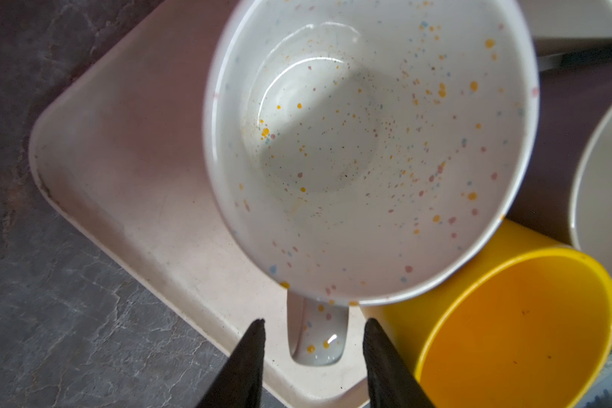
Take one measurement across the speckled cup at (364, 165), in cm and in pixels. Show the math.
True size ≈ 8.7 cm
Endpoints: (207, 165), (525, 165)
Size in pixels = 525 − 207 = 318 px
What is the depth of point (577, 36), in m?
0.096
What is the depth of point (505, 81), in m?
0.072
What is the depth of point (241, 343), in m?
0.081
